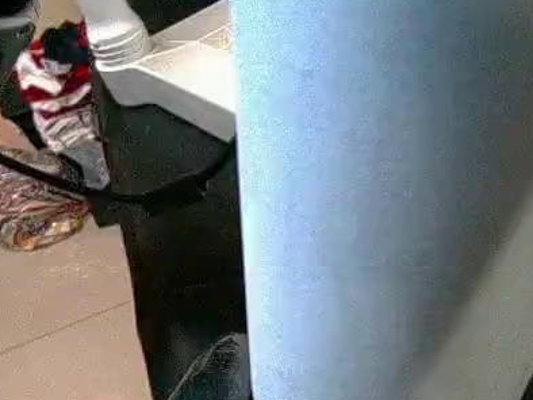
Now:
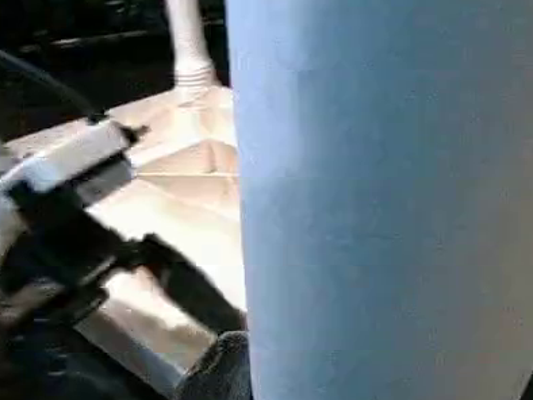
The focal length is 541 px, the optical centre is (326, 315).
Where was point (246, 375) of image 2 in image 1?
on the gripper
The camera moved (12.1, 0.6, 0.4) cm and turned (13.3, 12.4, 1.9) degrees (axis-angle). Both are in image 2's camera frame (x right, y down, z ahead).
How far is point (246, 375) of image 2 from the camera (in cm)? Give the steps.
Match in image 1: it moves with the camera, so can't triangulate
Estimated depth ≈ 8.5 cm
